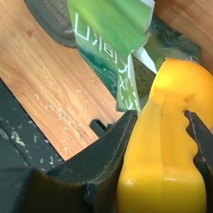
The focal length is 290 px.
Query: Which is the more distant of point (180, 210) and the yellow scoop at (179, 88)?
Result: The yellow scoop at (179, 88).
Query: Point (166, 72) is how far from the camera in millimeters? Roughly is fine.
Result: 178 mm.
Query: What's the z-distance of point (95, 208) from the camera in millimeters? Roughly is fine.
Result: 63 mm.
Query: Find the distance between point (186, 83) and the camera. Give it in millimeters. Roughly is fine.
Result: 172 mm.
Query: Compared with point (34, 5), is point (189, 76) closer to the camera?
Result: Yes.
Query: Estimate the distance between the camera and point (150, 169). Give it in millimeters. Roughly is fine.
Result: 76 mm.
